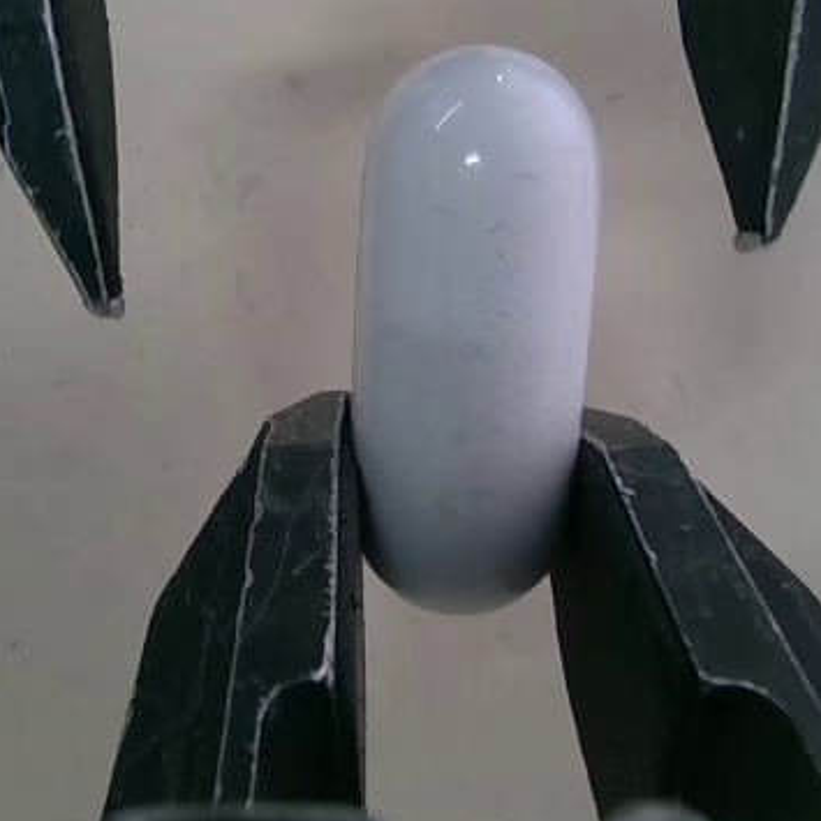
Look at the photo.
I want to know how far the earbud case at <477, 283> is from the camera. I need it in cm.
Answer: 7.4 cm
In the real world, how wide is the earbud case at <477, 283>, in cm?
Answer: 2.1 cm
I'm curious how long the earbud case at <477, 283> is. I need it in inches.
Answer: 2.0 in
